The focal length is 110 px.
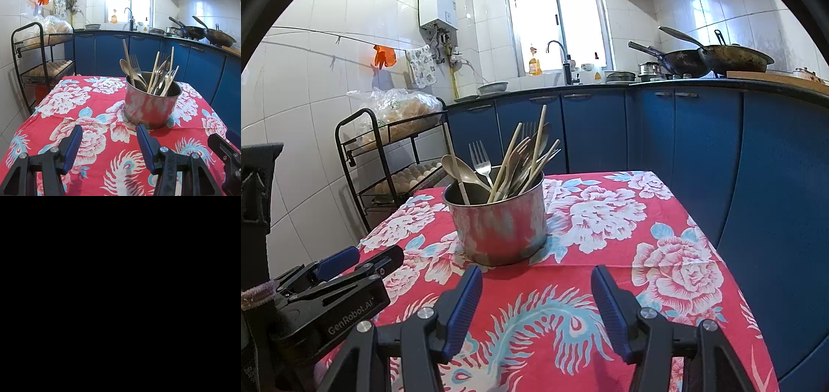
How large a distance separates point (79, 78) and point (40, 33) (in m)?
0.263

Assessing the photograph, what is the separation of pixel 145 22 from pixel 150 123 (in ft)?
6.024

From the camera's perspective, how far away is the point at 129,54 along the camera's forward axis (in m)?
1.234

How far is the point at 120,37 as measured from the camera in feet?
3.693

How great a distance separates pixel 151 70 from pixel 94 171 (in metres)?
1.361

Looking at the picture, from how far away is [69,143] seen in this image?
0.079 metres

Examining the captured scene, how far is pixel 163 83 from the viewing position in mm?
254

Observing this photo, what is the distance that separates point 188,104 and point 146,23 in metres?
1.724

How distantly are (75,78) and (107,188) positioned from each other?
397 millimetres

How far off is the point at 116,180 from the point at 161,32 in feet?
5.673

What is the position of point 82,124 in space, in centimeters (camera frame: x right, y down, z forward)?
(-7.8, 5.5, 21.8)

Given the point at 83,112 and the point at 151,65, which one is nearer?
the point at 83,112

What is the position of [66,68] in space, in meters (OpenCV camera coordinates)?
(-0.320, -0.178, 0.610)

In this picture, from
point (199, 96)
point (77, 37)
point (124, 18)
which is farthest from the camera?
point (124, 18)

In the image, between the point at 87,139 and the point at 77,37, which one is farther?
the point at 77,37

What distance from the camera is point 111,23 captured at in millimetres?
1480

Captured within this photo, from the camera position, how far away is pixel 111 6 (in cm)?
135.9

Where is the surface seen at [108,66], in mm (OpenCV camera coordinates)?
(-135, -371, 1288)

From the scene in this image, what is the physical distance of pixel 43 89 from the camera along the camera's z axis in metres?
0.560

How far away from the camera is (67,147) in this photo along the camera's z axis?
74mm

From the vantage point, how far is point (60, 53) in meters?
1.057

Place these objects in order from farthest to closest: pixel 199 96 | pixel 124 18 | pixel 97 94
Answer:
pixel 124 18 > pixel 199 96 > pixel 97 94

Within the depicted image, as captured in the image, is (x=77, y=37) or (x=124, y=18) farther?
(x=124, y=18)
